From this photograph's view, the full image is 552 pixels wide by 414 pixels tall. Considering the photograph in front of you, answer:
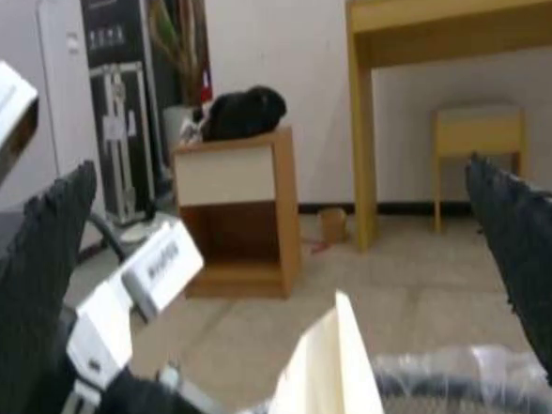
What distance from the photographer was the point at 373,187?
2073 millimetres

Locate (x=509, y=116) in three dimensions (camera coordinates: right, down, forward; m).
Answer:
(0.917, -0.268, 1.840)

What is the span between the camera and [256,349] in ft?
4.41

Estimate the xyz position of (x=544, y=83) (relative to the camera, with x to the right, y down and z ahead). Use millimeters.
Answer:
(1142, -399, 1995)

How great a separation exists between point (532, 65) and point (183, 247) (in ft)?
7.06

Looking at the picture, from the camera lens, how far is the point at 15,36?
1900 millimetres

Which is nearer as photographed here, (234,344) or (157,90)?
(234,344)

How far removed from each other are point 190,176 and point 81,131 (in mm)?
878

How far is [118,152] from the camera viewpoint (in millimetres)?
2524

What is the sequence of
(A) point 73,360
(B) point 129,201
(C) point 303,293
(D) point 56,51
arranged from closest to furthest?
(A) point 73,360
(C) point 303,293
(D) point 56,51
(B) point 129,201

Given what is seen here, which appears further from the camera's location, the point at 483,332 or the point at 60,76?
the point at 60,76

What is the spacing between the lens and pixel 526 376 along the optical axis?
0.22m

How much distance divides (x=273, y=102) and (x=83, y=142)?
1079mm

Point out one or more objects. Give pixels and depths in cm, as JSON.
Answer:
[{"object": "bin", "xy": [453, 395], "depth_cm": 23.6}]

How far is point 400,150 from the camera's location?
2249 mm

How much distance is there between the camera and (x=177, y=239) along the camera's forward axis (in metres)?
0.25

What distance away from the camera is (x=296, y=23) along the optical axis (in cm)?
224.6

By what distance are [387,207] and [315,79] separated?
23.47 inches
